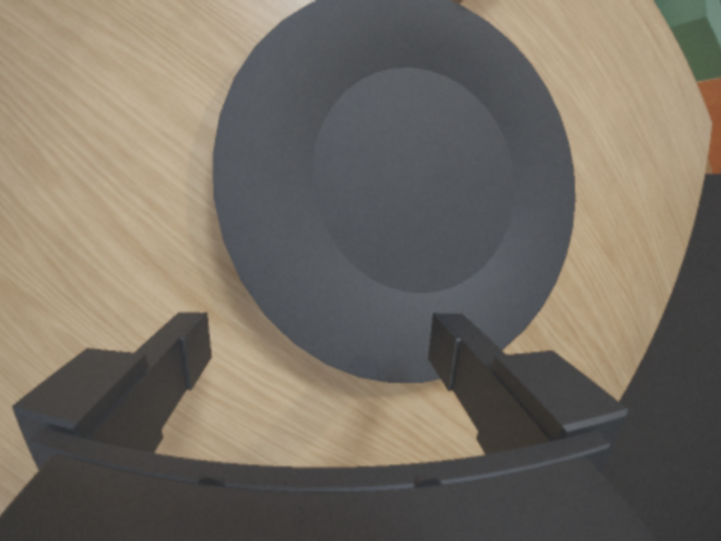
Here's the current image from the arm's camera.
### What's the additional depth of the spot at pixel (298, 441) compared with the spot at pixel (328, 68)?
2.9 cm

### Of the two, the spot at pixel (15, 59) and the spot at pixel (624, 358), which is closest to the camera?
the spot at pixel (15, 59)

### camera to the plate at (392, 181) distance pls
17.1 cm

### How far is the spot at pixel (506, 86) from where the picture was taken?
17.8 cm

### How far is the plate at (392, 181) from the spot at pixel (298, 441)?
14.3 cm

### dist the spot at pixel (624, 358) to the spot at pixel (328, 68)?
33.4 cm

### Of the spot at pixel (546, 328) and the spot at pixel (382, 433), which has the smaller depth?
the spot at pixel (382, 433)

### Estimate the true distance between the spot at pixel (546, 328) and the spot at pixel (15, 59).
35.8 cm

